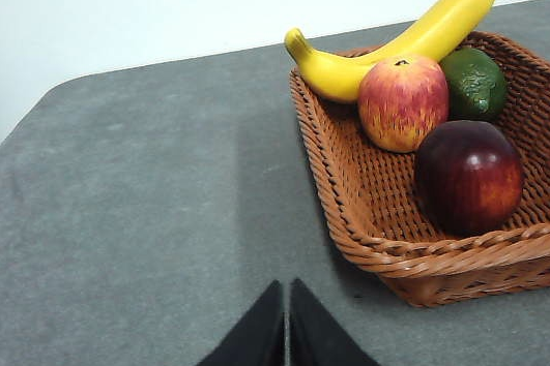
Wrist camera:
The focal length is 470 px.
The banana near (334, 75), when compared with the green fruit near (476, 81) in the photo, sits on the left.
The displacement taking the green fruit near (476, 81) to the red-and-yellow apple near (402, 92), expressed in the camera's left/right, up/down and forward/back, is 6.4 cm to the left, 1.3 cm down and 2.5 cm back.
